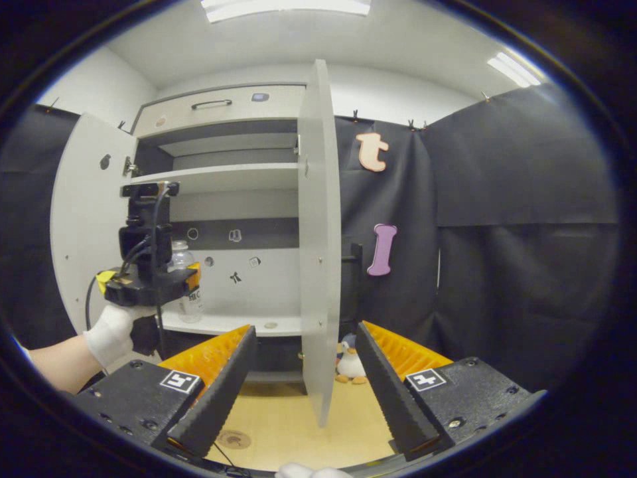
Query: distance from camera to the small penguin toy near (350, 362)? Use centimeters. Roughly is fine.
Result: About 67 cm.
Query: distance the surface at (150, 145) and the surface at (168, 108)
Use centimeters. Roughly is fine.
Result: About 15 cm.
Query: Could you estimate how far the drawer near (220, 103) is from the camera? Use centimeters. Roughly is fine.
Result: About 41 cm.
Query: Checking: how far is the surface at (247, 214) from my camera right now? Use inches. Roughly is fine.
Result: About 28 in.
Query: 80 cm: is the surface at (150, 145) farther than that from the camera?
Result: No.
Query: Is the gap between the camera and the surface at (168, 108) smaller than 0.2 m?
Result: No.
